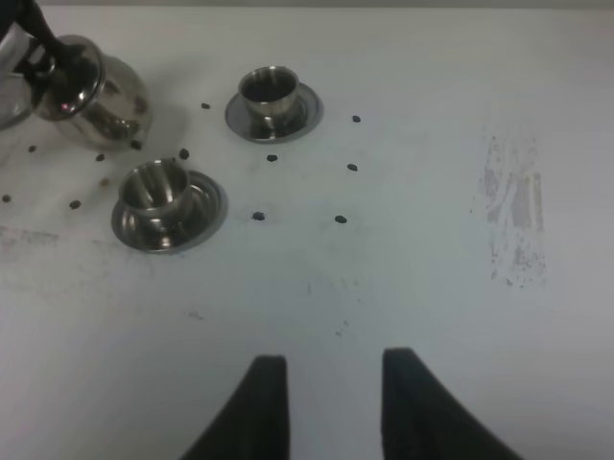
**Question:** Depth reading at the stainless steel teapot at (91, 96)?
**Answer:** about 43.6cm

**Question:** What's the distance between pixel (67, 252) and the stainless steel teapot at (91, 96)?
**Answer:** about 13.1cm

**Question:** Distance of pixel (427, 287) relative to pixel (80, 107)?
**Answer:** about 29.0cm

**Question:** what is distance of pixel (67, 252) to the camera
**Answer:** about 48.1cm

